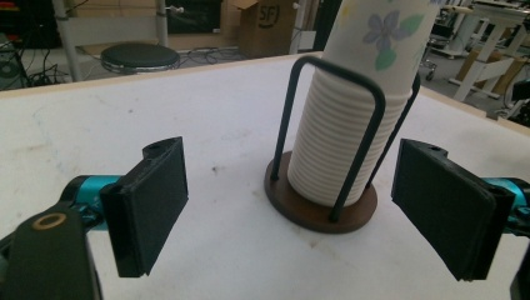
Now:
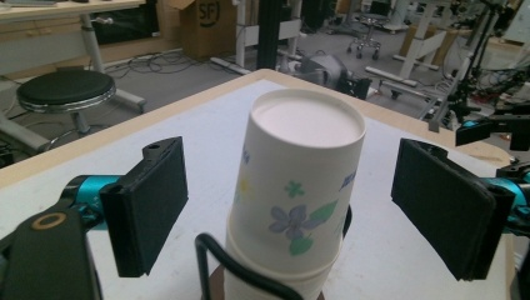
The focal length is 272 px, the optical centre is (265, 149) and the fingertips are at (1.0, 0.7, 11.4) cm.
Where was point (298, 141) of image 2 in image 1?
out of view
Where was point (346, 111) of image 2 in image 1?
out of view
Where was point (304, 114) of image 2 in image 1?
out of view
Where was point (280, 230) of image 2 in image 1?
[372, 40]
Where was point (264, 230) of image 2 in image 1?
[358, 44]
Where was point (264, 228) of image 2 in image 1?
[358, 41]
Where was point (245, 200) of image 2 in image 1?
[345, 23]
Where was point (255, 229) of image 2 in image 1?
[349, 48]
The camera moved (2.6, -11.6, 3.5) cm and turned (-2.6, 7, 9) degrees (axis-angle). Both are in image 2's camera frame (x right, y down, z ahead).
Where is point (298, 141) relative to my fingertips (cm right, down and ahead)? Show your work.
In image 1: out of view, so can't triangulate
Estimated depth ≈ 11.3 cm
Right of the camera = (x - centre x) × depth / focal length = (298 - 265) × 11.3 / 272 = 1.4 cm
Down from the camera = (y - centre y) × depth / focal length = (141 - 149) × 11.3 / 272 = -0.3 cm
From the fingertips = (right, down, depth) - fingertips = (1.4, -0.3, 11.3) - (1.0, 0.7, 11.4) = (0.4, -1.0, -0.1) cm
If I closed now, would that point be between the fingertips? maybe
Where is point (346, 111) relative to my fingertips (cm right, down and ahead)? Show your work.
In image 1: out of view, so can't triangulate
Estimated depth ≈ 14.1 cm
Right of the camera = (x - centre x) × depth / focal length = (346 - 265) × 14.1 / 272 = 4.2 cm
Down from the camera = (y - centre y) × depth / focal length = (111 - 149) × 14.1 / 272 = -2.0 cm
From the fingertips = (right, down, depth) - fingertips = (4.2, -2.0, 14.1) - (1.0, 0.7, 11.4) = (3.2, -2.7, 2.7) cm
If I closed now, would that point be between the fingertips? no
